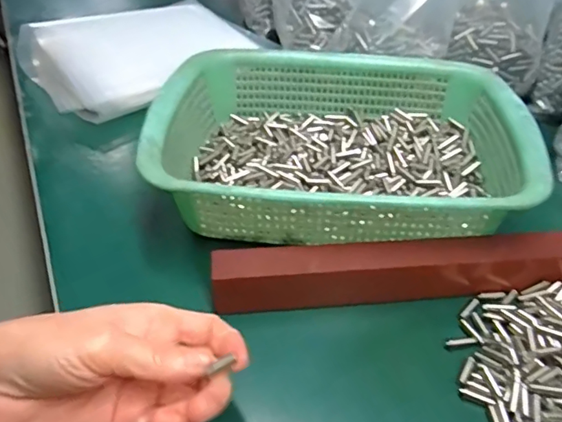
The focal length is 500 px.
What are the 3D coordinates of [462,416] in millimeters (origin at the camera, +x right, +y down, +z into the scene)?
(109, 124, 294)

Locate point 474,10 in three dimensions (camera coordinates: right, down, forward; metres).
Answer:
(0.211, -0.219, 0.544)

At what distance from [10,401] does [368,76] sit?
0.398 metres

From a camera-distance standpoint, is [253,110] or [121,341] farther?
[253,110]

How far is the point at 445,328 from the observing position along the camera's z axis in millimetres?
340

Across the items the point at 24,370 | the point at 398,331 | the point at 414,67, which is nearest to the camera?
the point at 24,370

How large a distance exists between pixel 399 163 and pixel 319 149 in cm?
7.4

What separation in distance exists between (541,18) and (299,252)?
0.376m

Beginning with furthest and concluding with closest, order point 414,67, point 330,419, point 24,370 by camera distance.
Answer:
point 414,67, point 330,419, point 24,370

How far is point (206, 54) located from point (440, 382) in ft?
1.158

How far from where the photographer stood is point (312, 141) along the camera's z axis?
476 millimetres

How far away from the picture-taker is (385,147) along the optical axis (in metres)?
0.463

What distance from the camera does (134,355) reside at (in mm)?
234

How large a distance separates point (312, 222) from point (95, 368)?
7.28 inches

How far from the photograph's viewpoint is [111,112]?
520mm

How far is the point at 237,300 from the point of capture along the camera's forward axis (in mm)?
343

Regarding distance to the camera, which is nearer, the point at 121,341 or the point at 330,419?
the point at 121,341

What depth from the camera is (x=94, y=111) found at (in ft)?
1.698

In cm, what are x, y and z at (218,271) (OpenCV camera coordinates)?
(-4.0, 3.9, 33.0)

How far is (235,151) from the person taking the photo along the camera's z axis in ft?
1.457

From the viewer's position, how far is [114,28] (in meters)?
0.591

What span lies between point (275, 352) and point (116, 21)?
17.63 inches

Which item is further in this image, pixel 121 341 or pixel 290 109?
pixel 290 109
